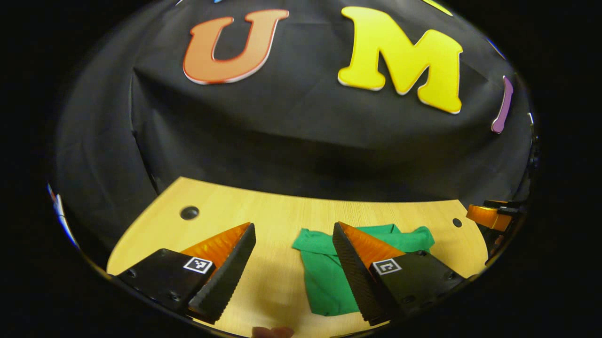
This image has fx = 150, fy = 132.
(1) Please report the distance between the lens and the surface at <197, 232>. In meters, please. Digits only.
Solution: 0.229
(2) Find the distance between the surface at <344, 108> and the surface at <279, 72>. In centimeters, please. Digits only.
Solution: 16.5
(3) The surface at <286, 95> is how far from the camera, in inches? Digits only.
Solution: 10.9
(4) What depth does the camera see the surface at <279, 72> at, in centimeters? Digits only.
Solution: 24.4
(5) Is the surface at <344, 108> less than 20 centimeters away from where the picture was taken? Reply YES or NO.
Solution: NO
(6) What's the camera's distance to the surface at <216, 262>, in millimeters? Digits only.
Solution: 67
